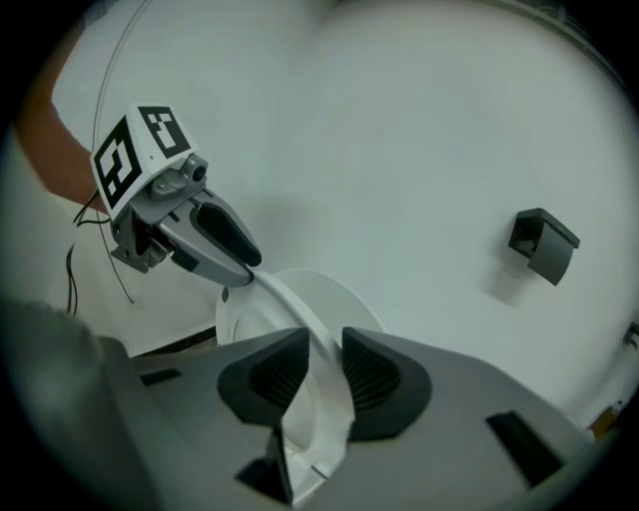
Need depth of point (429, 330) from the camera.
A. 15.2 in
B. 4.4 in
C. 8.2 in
A
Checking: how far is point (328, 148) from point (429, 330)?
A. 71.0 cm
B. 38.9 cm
A
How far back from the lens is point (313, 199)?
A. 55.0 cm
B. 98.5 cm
A
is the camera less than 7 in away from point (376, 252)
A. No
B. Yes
A
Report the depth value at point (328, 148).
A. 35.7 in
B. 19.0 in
B
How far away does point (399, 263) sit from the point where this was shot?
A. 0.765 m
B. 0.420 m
B
